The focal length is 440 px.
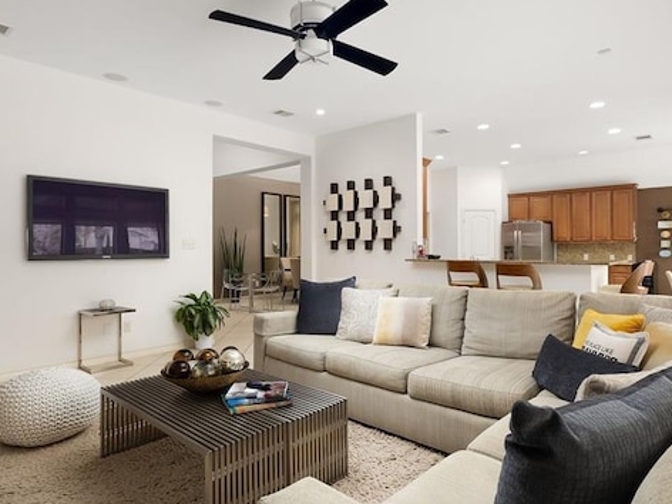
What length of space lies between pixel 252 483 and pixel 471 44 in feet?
11.5

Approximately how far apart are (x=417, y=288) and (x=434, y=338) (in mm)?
422

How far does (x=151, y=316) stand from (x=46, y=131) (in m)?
2.03

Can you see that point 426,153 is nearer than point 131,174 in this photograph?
No

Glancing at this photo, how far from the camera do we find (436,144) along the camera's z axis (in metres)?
7.05

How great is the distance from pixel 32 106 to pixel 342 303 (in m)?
3.33

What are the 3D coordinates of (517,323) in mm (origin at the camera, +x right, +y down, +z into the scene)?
(1136, 449, 2641)

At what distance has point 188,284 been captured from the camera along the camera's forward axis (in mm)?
5171

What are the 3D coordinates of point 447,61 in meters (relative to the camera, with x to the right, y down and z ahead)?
(1.01, -1.70, 3.89)

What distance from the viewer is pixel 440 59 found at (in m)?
3.84

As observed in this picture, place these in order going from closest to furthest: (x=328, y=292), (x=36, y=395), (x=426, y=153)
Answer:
(x=36, y=395)
(x=328, y=292)
(x=426, y=153)

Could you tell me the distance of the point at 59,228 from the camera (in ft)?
13.9

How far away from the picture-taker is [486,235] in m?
8.89

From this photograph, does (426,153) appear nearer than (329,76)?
No

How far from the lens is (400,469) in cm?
220

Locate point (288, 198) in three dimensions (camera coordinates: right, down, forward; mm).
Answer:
(-1143, -1308, 10872)

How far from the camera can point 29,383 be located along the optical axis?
2585 mm

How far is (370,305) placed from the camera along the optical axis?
3.30 meters

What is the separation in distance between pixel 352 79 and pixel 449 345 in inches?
109

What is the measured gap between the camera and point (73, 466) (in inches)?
92.1

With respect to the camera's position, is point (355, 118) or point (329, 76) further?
point (355, 118)

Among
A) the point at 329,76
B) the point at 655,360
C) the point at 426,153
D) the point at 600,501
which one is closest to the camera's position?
the point at 600,501

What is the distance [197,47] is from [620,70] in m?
3.81
